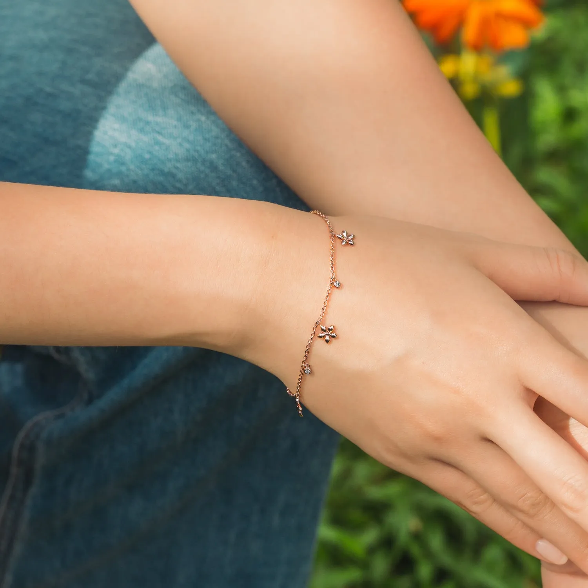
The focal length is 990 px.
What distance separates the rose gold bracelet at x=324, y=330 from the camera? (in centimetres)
31.3cm.
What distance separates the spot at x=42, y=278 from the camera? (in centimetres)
29.4cm.
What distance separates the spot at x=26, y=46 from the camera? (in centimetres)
35.4cm.
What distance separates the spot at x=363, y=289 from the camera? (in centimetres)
31.2cm.
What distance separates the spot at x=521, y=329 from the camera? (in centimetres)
31.3cm.
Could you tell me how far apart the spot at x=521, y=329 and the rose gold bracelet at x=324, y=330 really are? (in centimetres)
6.2cm.
